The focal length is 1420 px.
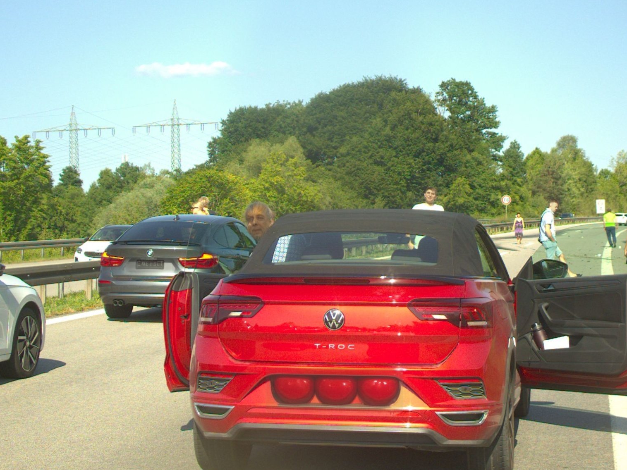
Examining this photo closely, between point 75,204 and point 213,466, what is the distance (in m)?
70.6

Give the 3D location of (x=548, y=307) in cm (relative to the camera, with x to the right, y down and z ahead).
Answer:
(160, 49, 962)

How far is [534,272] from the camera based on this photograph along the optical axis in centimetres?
982

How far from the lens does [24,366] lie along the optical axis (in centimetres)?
1253

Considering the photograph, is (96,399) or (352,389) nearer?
(352,389)

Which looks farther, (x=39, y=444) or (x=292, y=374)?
(x=39, y=444)

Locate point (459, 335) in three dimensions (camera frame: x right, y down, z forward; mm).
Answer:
(746, 513, 7259)

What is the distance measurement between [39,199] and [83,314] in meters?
57.1

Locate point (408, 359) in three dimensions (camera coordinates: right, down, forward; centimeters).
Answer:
(49, 64, 728)

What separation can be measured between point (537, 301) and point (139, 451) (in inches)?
112

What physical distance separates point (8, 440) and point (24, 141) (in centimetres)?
7009

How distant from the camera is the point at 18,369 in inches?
498

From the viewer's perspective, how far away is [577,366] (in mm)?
9398

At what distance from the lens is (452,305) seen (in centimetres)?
732

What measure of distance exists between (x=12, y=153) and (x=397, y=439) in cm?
7026

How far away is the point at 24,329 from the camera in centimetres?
1256

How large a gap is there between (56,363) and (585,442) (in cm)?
638

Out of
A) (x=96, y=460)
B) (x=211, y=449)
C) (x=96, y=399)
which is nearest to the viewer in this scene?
(x=211, y=449)

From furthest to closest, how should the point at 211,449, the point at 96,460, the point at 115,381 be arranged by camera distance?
the point at 115,381, the point at 96,460, the point at 211,449

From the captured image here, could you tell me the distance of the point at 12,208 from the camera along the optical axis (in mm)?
76256

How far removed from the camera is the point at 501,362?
7.40 meters

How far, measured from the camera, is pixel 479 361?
23.9 ft

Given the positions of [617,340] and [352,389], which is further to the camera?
[617,340]
